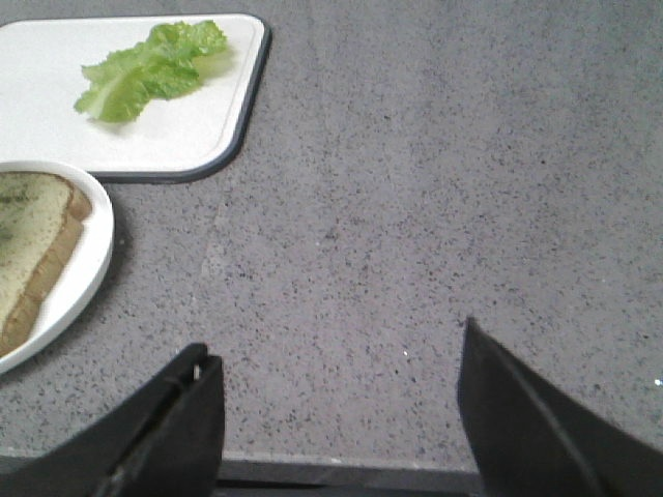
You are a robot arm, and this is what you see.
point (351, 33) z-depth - 20.1 inches
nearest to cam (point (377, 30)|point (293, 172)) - point (293, 172)
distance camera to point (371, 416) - 10.5 inches
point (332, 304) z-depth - 12.2 inches
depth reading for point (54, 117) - 17.6 inches
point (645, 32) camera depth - 18.6 inches
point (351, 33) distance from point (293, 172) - 8.0 inches
